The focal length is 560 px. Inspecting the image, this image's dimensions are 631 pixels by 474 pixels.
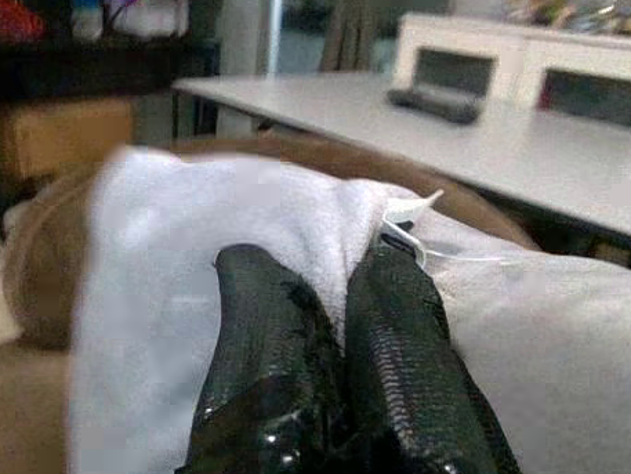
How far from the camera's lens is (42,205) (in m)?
0.843

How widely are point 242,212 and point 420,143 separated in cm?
86.6

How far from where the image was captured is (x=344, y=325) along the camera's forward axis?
0.247ft

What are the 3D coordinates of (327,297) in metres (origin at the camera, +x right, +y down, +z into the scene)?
(0.002, 0.008, 0.078)

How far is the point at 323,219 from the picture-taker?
93 millimetres

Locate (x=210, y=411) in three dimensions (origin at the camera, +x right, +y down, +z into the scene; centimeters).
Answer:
(-1.2, 1.9, 6.2)

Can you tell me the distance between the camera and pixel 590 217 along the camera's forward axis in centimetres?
71.0

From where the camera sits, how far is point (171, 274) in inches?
4.98

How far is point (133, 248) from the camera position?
145mm

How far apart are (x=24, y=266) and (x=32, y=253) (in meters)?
0.023

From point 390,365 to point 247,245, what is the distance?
34mm

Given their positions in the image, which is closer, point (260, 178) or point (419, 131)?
point (260, 178)

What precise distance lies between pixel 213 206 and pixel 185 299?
22mm

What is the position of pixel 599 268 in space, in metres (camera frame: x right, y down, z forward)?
(0.058, 0.006, 0.119)

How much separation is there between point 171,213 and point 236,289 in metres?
0.070

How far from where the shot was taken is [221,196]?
127 millimetres

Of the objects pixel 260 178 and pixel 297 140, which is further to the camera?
pixel 297 140

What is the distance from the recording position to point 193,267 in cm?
12.0

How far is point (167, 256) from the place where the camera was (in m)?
0.131
